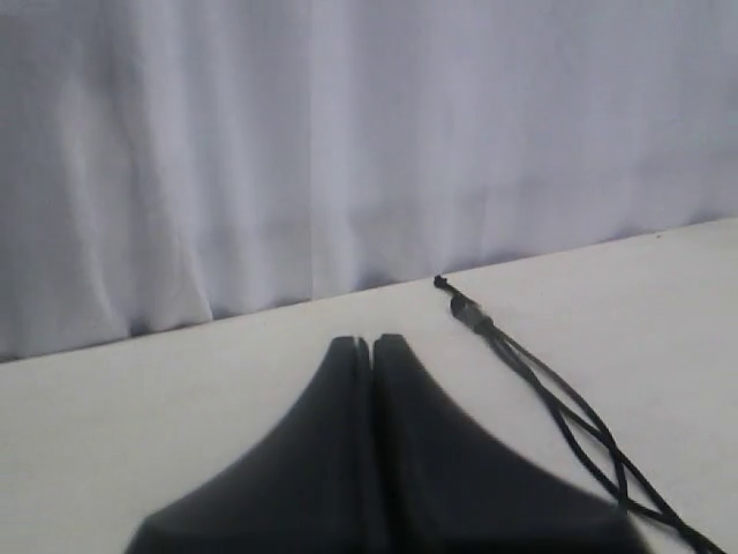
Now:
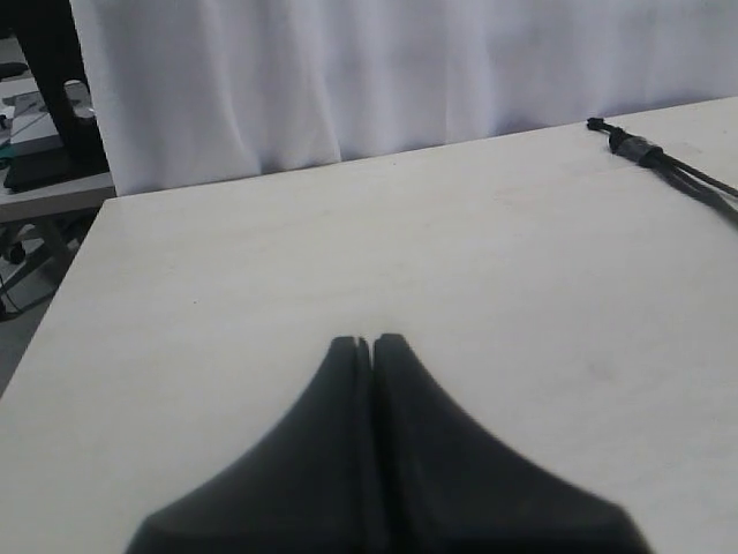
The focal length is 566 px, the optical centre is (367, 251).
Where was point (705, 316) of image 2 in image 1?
hidden
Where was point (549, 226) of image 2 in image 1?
hidden
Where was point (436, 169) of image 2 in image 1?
[303, 330]
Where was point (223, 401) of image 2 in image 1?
out of view
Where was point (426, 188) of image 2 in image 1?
[293, 355]
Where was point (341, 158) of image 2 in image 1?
[213, 317]
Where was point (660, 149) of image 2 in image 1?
[490, 320]
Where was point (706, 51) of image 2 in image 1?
[525, 220]
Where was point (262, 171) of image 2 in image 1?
[131, 334]
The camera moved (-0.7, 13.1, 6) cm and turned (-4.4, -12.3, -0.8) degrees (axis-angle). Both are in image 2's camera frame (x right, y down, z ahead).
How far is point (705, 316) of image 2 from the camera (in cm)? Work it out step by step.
Same point in image 1: hidden, so can't triangulate
Estimated depth ~ 38.8 cm
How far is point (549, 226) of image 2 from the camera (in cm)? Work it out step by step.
Same point in image 1: hidden, so can't triangulate
Estimated depth ~ 50.0 cm
